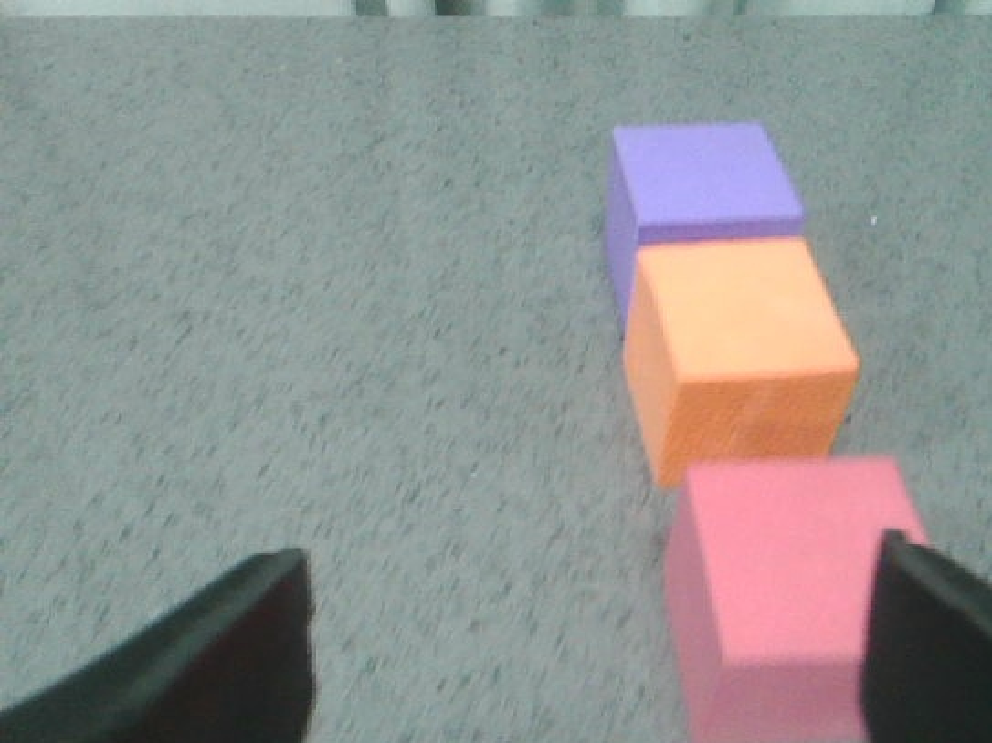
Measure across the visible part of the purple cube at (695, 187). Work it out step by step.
Actual size ≈ 7.4 cm
Edges: (605, 233), (773, 149)
Size in pixels = √((773 − 605)² + (233 − 149)²) = 188 px
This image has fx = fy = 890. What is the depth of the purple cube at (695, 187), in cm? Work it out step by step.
Distance from the camera = focal length × actual size ÷ size in pixels = 890 × 7.4 ÷ 188 = 35.0 cm
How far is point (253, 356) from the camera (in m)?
0.343
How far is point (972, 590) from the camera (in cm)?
9.3
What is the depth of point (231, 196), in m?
0.407
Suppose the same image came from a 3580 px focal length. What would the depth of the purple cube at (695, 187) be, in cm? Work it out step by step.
Distance from the camera = focal length × actual size ÷ size in pixels = 3580 × 7.4 ÷ 188 = 140.9 cm
